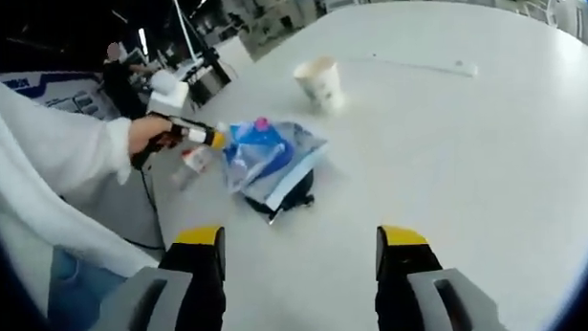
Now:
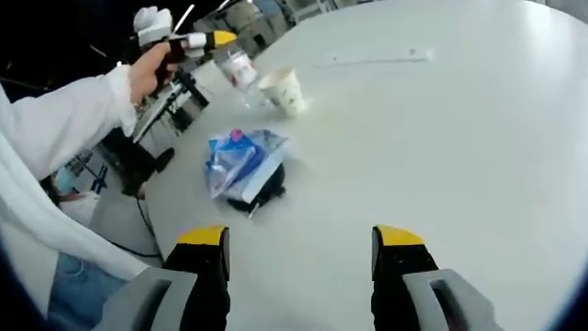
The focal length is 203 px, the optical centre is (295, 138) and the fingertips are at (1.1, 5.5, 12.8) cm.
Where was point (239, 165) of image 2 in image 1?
[263, 162]
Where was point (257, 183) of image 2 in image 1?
[284, 188]
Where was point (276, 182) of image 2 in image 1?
[304, 186]
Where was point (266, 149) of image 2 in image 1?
[296, 148]
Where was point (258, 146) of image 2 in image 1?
[288, 143]
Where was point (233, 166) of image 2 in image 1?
[257, 163]
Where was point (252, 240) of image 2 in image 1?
[271, 247]
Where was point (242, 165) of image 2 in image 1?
[267, 162]
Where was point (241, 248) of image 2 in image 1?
[256, 253]
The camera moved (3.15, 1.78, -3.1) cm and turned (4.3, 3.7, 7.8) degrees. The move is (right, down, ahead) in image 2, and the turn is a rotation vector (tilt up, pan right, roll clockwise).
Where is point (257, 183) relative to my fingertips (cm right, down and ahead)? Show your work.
In image 1: (284, 188)
Lens distortion: small
With the camera's turn undone = (284, 188) rotated by (-4.3, -3.7, -7.8) degrees = (279, 207)
Shift in y = 207 - 183 = 24 px
Pixels from centre = 207 - 138 = 69 px
Depth = (focal length * move down - pixels from centre * move ahead) / shift = (203 * 1.78 - 69 * (-3.1)) / 24 = (361.34 - (-213.9)) / 24 = 575.24 / 24 = 24.0 cm
Right of the camera ~ -4.6 cm
Down from the camera ~ 5.5 cm
Offset = (right, down, depth) - fingertips = (-4.6, 5.5, 24.0) - (1.1, 5.5, 12.8) = (-5.7, 0.0, 11.2) cm
Would closing now pinch that exact spot? no
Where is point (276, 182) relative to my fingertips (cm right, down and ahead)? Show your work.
In image 1: (304, 186)
Lens distortion: small
With the camera's turn undone = (304, 186) rotated by (-4.3, -3.7, -7.8) degrees = (299, 201)
Shift in x = 299 - 276 = 23 px
Pixels from centre = 299 - 295 = 4 px
Depth = (focal length * move right - pixels from centre * move ahead) / shift = (203 * 3.15 - 4 * (-3.1)) / 23 = (639.45 - (-12.4)) / 23 = 651.85 / 23 = 28.3 cm
Right of the camera ~ -2.6 cm
Down from the camera ~ 6.3 cm
Offset = (right, down, depth) - fingertips = (-2.6, 6.3, 28.3) - (1.1, 5.5, 12.8) = (-3.7, 0.8, 15.5) cm
Would closing now pinch that exact spot? no
